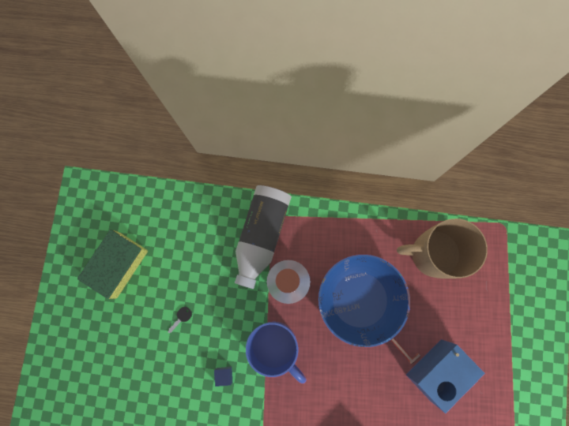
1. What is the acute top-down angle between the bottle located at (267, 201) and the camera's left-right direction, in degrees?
73 degrees.
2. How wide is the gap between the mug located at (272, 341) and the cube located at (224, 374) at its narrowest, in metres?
0.04 m.
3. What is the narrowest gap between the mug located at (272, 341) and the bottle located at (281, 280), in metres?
0.03 m.
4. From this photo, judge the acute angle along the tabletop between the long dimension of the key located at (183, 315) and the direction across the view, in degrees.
49 degrees.
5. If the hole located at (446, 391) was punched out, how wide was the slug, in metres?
0.03 m.
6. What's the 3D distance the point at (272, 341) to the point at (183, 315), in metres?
0.14 m.
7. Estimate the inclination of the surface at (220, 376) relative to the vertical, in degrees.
90 degrees.
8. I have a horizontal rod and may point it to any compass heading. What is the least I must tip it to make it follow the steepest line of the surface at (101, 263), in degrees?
0 degrees.
